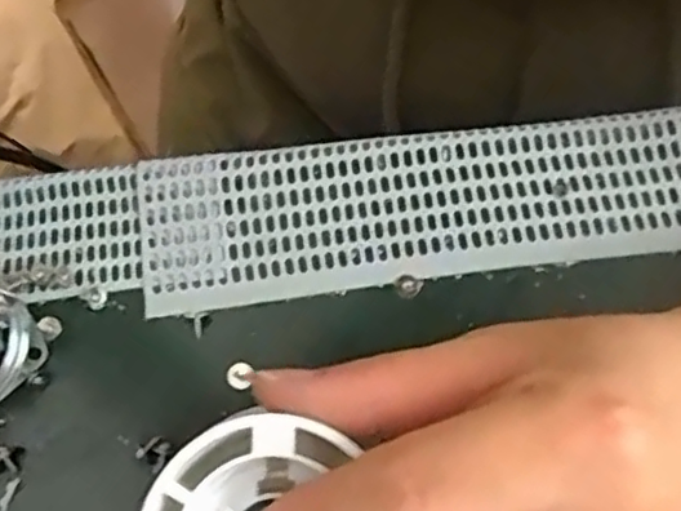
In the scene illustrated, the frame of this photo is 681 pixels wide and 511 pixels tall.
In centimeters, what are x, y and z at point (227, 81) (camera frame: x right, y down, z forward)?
(-6.0, -9.2, 41.2)

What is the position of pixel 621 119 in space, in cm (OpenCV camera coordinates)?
(9.6, -4.7, 26.8)

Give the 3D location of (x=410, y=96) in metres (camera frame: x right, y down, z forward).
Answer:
(0.031, -0.071, 0.344)

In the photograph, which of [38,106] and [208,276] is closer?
[208,276]

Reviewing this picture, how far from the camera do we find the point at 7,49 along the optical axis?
0.838 metres

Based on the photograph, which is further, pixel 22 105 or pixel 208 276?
pixel 22 105

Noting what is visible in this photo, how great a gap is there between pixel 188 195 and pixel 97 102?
709 millimetres

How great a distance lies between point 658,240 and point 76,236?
0.196 meters

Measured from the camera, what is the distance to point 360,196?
26.7cm

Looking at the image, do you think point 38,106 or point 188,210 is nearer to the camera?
point 188,210

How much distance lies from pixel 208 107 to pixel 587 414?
315 millimetres

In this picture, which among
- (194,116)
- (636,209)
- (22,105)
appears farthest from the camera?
(22,105)

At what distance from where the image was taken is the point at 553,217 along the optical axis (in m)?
0.263

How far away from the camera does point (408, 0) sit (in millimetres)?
319

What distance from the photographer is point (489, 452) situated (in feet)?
0.463

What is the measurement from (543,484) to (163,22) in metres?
1.025

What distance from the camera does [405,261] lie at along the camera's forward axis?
261 millimetres

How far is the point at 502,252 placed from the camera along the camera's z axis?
261mm

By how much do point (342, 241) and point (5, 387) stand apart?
0.118 m

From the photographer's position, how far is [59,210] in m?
0.270

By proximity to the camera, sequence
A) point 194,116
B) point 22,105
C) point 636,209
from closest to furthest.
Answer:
point 636,209 < point 194,116 < point 22,105

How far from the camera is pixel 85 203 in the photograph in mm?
270
